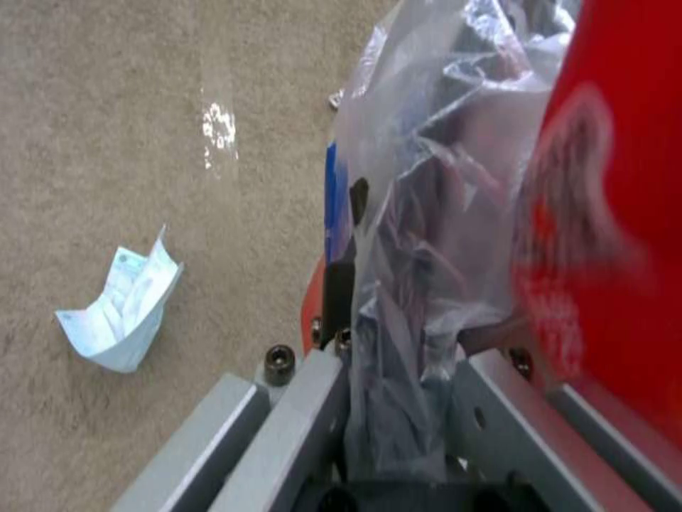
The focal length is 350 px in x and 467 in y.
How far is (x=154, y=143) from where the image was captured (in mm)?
424

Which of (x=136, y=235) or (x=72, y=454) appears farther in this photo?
(x=136, y=235)

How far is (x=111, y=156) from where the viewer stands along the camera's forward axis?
400 millimetres

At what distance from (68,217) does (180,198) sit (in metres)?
0.112

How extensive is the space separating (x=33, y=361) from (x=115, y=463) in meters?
0.105

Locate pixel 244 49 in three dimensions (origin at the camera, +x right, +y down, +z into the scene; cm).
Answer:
(-14.7, -23.0, 51.6)

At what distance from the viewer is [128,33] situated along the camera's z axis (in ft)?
1.492

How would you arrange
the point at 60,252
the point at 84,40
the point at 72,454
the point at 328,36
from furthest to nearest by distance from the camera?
the point at 328,36 > the point at 84,40 > the point at 60,252 > the point at 72,454

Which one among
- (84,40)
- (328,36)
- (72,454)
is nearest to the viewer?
(72,454)

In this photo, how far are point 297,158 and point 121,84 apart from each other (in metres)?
0.231

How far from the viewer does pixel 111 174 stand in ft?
1.293

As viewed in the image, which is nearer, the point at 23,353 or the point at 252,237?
the point at 23,353

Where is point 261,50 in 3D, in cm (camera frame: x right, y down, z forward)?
(-12.4, -23.3, 52.7)

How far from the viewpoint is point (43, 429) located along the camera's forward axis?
30.7 centimetres

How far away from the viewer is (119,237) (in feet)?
1.238

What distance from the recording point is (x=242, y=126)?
1.563 feet

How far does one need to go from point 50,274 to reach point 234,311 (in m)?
0.182

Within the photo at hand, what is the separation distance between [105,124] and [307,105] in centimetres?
26.4

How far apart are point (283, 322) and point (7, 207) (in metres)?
0.295

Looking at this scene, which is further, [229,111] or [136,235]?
[229,111]

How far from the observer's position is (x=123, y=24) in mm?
456

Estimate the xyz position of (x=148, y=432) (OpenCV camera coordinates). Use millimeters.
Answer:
(-190, 130, 335)

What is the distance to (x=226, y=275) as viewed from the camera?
0.408 meters
